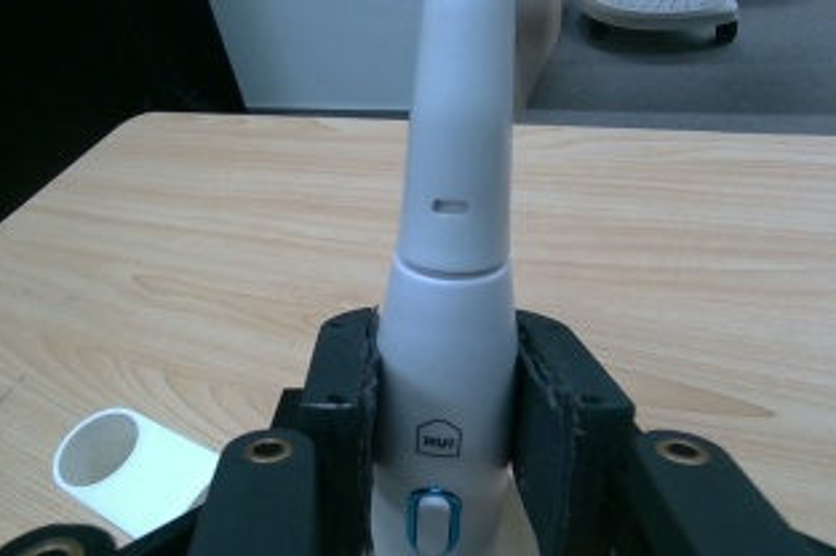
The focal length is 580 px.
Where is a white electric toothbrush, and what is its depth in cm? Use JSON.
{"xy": [447, 319], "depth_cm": 8.3}
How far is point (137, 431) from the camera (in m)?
0.264
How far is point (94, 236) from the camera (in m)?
0.387
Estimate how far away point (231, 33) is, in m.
1.503
